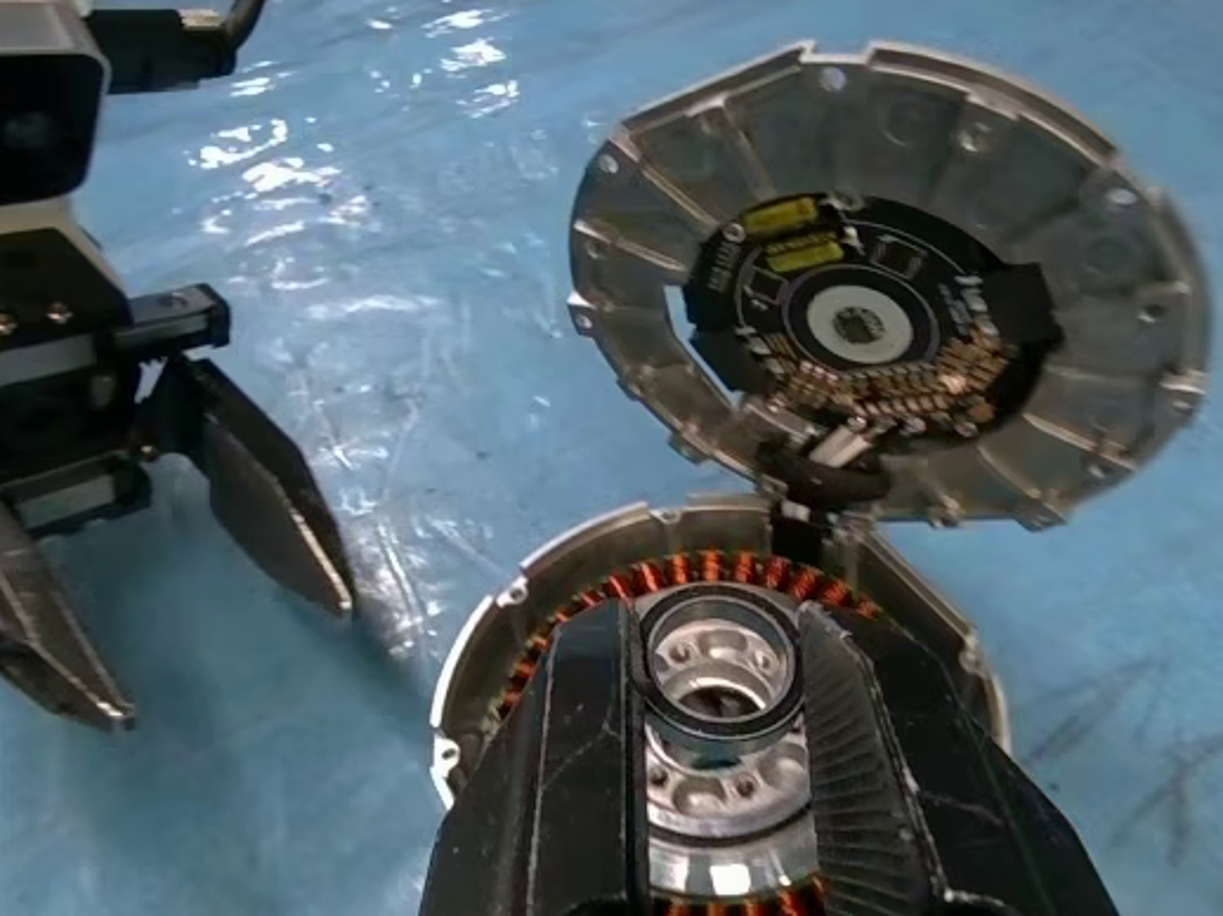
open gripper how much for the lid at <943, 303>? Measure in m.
around 0.086 m

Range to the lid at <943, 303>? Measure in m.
around 0.132 m

